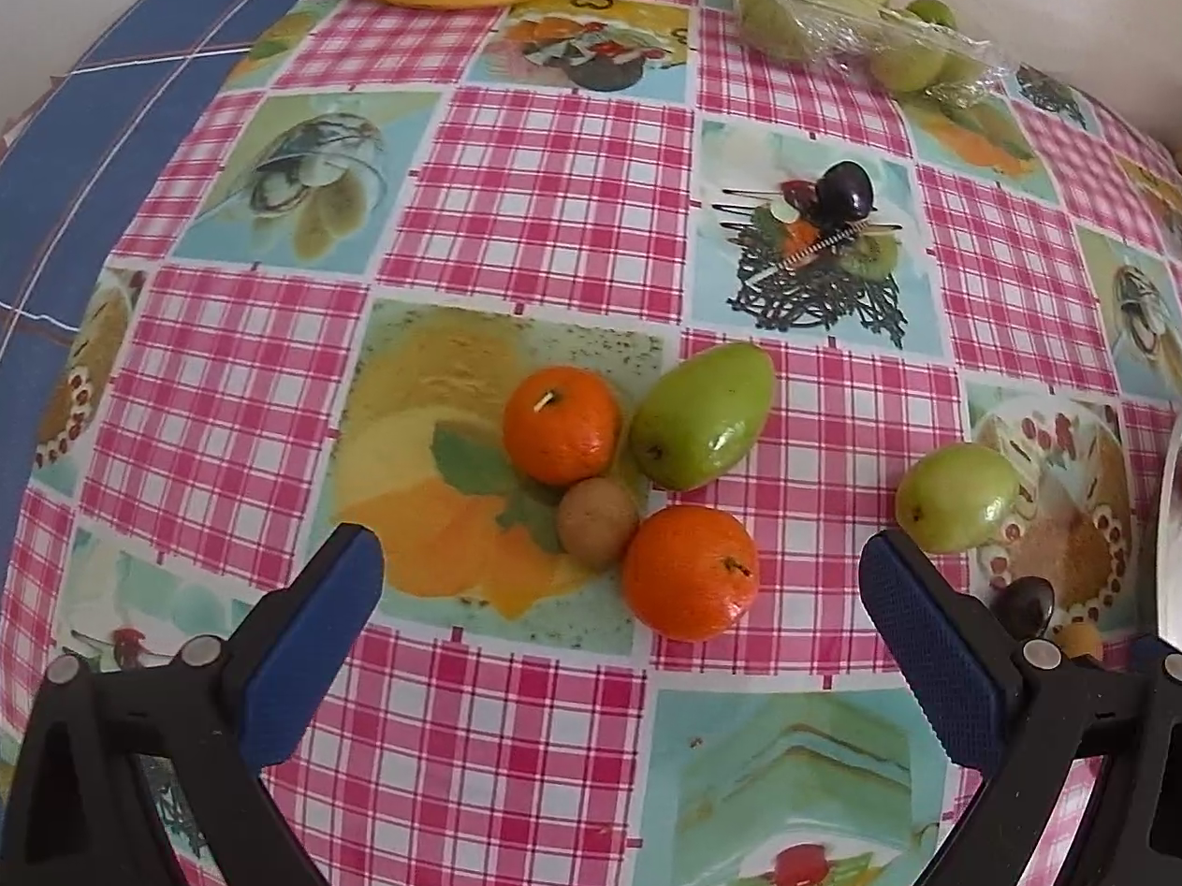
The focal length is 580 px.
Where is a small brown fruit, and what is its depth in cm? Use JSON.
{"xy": [599, 518], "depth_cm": 16.5}
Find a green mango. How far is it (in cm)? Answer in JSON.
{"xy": [706, 415], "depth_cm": 17.1}
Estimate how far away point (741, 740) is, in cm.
15.5
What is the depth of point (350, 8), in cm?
31.7
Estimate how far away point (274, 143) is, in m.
0.252
